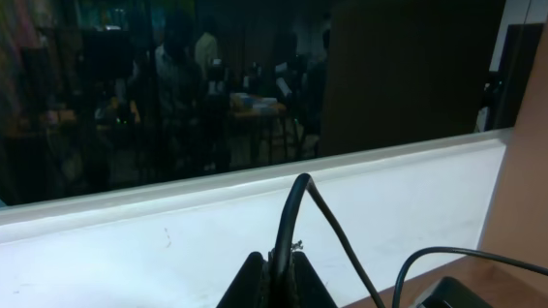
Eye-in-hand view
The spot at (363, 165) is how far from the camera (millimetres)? Approx. 658 millimetres.
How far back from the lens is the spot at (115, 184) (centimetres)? Approx. 50.8 centimetres.
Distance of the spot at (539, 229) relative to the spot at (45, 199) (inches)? Approx. 43.5 inches.
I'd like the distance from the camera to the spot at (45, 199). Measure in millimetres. Approx. 468 millimetres.
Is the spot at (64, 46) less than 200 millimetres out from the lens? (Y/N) N.
